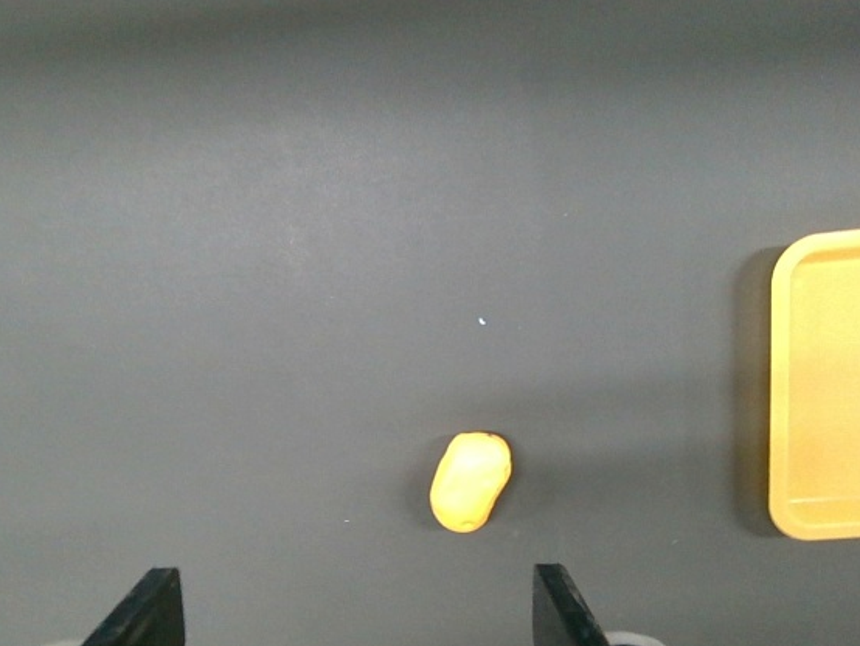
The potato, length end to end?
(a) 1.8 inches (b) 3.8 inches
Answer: b
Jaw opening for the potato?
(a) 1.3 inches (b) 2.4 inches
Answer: b
